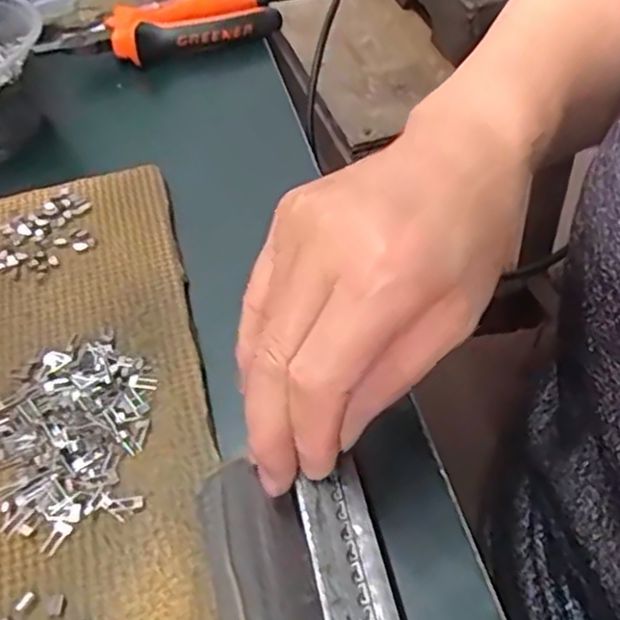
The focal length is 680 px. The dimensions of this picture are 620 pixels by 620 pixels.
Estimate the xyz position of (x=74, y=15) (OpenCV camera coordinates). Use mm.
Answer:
(-179, -226, 532)

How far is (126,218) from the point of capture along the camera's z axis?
371 millimetres

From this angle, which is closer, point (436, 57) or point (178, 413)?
point (178, 413)

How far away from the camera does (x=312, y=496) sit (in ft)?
0.769

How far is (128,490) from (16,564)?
0.043 metres

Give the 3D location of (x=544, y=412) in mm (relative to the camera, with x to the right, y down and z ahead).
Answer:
(113, 49, 320)

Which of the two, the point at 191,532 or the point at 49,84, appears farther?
the point at 49,84

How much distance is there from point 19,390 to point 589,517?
0.767 ft

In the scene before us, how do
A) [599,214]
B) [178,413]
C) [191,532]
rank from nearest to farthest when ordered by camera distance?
[599,214], [191,532], [178,413]

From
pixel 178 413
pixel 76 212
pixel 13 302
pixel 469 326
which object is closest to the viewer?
pixel 469 326

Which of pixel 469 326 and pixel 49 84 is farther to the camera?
pixel 49 84

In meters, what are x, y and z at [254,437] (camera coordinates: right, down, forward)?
(-0.018, 0.042, 0.232)

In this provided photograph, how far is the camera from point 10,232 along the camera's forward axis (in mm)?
367

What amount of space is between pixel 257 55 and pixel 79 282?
25.1 cm

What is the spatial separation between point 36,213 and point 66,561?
0.637 ft

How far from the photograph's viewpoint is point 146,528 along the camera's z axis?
258 millimetres

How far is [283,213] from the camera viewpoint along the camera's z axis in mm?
237

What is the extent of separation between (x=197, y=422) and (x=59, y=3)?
427mm

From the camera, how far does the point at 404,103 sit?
0.471m

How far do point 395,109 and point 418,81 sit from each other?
0.038m

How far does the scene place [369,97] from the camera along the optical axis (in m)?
0.475

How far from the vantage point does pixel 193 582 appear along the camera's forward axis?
0.245 metres

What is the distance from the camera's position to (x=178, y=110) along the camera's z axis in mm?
507
